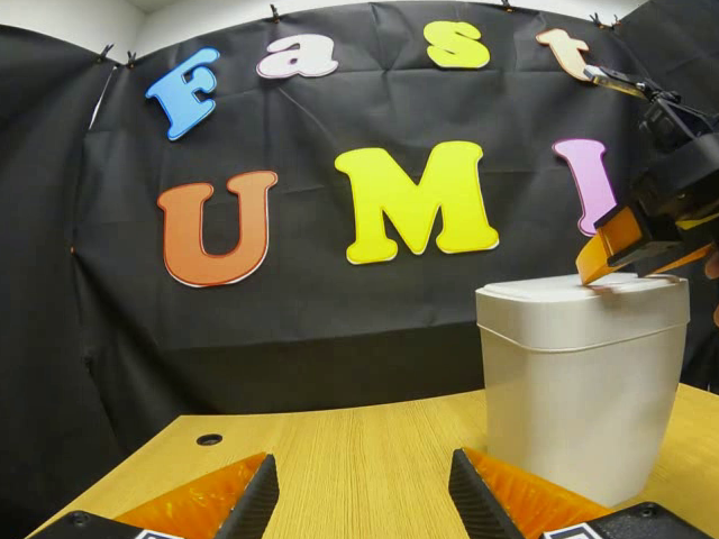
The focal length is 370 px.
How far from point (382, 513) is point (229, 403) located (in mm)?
489

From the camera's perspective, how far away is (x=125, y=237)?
0.705 m

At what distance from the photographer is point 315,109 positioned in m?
0.786

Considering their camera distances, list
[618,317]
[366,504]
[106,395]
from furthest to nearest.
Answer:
1. [106,395]
2. [366,504]
3. [618,317]

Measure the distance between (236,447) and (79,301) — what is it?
547 mm

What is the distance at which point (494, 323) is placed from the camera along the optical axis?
12.87 inches

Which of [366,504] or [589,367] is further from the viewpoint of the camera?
[366,504]

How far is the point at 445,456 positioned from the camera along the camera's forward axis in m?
0.428

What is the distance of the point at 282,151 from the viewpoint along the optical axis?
777 mm

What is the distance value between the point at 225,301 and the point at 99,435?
19.30 inches

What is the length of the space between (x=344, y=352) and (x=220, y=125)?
0.667m

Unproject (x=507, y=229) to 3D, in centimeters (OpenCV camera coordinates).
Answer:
(32.2, -10.6, 74.0)

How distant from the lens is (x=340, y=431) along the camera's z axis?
21.36 inches

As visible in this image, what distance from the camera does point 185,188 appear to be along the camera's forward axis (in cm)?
73.9

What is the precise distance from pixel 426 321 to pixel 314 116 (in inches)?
23.31

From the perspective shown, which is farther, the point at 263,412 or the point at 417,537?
the point at 263,412

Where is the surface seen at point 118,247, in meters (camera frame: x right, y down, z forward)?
(-0.555, -0.075, 0.698)

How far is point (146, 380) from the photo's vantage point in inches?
26.95

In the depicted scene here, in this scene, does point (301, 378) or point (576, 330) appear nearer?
point (576, 330)

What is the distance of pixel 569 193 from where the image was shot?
0.735m

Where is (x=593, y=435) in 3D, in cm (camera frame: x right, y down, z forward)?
(20.6, 15.6, 23.2)

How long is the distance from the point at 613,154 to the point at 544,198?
0.976 feet

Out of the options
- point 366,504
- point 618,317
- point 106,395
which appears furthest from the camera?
point 106,395
